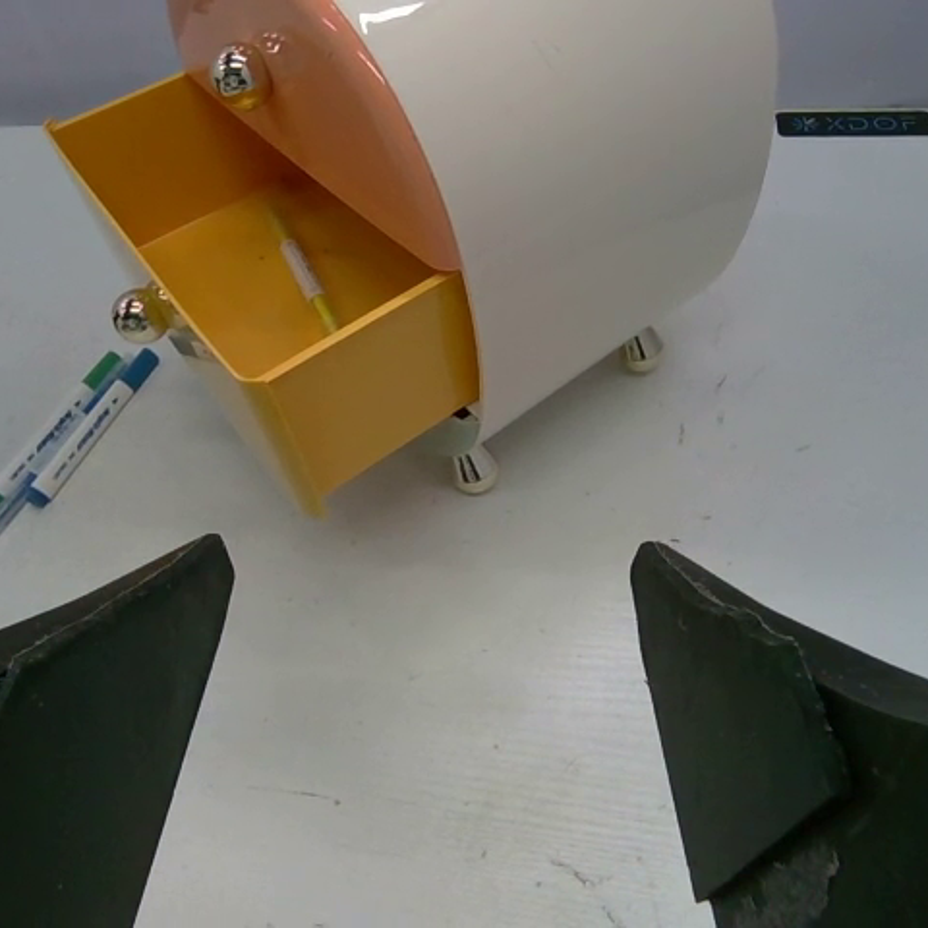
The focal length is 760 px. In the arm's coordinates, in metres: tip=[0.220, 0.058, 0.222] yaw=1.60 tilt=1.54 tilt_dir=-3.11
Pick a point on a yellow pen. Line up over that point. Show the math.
Yellow pen: at (306, 283)
Spot straight below the gripper: (510, 818)
Gap right in the image ≈ -0.085 m
Gap up in the image ≈ 0.223 m
Image right, in the arm's axes = (cos(yaw), sin(yaw)) = (cos(1.60), sin(1.60)) = (-0.029, 1.000)
Image up, in the arm's axes = (-sin(yaw), cos(yaw)) = (-1.000, -0.029)
Move = gap right × image right + gap up × image up = -0.085 × (-0.029, 1.000) + 0.223 × (-1.000, -0.029) = (-0.221, -0.091) m
Goal = tip + move = (0.220, 0.058) + (-0.221, -0.091) = (-0.001, -0.033) m
Length of the move = √((-0.221)² + (-0.091)²) = 0.239 m
Lined up before the move (within 0.02 m)? 0.239 ≥ 0.02, so no
